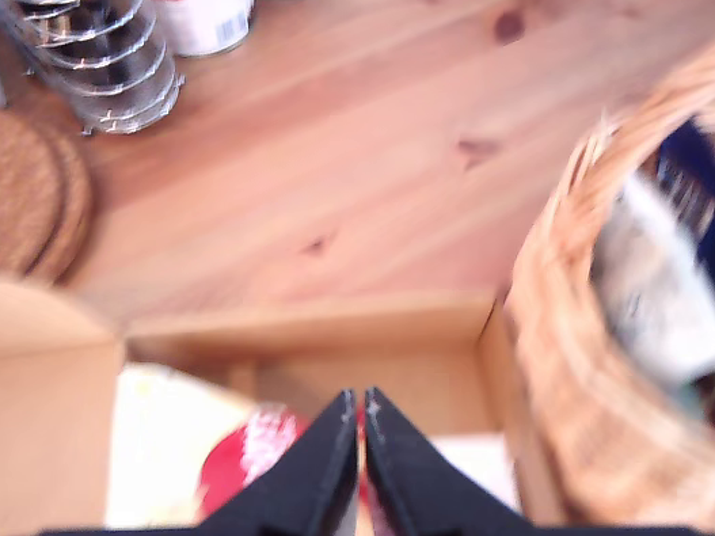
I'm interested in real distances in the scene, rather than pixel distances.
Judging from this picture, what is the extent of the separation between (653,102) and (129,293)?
0.319 metres

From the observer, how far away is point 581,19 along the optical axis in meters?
0.543

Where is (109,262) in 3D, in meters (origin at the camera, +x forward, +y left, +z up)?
(0.412, 0.168, 0.004)

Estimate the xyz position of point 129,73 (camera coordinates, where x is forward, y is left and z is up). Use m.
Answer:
(0.433, 0.161, 0.137)

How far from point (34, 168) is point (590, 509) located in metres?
0.388

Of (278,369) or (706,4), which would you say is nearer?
(278,369)

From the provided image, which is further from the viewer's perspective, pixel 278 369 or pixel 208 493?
pixel 278 369

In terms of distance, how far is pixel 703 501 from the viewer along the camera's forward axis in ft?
0.788

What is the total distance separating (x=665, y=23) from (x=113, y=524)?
566mm

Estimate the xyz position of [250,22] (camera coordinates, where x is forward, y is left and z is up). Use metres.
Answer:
(0.521, 0.091, 0.208)

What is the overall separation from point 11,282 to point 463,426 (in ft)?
0.816

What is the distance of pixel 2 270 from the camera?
0.371 metres

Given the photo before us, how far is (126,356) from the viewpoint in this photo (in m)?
0.312

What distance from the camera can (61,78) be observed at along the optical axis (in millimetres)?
417

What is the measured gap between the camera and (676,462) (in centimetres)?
23.5

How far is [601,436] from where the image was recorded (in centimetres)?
25.3

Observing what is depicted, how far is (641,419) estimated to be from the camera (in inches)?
9.54

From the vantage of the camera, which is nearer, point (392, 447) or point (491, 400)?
point (392, 447)

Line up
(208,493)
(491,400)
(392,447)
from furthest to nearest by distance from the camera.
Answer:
1. (491,400)
2. (208,493)
3. (392,447)

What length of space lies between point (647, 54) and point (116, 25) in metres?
0.418

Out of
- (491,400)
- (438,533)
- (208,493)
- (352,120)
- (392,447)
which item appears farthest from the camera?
(352,120)

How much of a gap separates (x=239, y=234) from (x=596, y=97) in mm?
303

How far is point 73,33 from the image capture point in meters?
0.399
